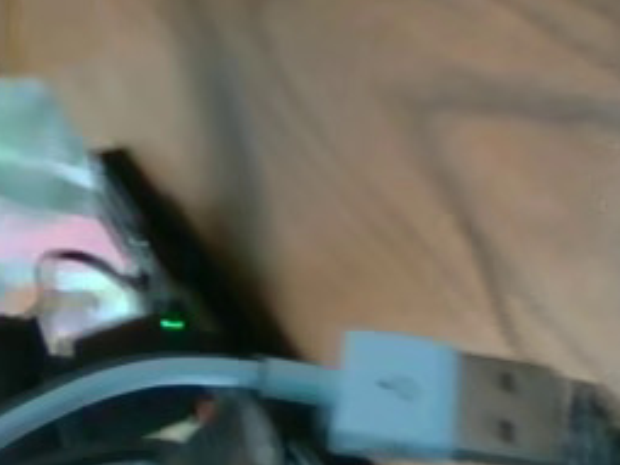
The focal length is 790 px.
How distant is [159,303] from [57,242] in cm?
57.9

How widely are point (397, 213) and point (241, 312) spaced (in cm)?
18.4

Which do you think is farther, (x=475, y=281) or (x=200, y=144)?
(x=200, y=144)

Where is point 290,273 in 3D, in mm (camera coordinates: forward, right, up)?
(359, -8, -18)

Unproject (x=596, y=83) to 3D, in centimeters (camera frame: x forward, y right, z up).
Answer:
(16.6, 6.3, 3.2)

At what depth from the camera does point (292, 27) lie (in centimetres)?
28.7

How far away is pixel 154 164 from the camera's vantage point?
0.511m

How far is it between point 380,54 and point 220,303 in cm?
22.2

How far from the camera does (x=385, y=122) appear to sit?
24.9 cm

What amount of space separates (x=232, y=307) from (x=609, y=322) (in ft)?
0.878

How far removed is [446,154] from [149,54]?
27.6 centimetres

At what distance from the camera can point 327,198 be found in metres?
0.303

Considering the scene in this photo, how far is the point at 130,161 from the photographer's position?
1.818ft

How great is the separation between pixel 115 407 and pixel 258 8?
0.698ft

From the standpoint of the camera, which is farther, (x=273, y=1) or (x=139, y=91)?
(x=139, y=91)

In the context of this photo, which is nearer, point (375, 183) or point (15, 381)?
point (375, 183)

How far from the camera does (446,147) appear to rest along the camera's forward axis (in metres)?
0.224

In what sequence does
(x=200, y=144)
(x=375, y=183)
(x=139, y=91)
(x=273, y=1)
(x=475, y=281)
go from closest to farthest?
1. (x=475, y=281)
2. (x=375, y=183)
3. (x=273, y=1)
4. (x=200, y=144)
5. (x=139, y=91)

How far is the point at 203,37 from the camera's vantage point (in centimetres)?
37.2

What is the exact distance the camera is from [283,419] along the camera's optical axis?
36.2 cm

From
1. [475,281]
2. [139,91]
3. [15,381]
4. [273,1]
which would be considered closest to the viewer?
[475,281]

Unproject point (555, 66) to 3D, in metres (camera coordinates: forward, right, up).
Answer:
(0.176, 0.057, 0.038)

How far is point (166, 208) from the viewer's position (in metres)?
0.505
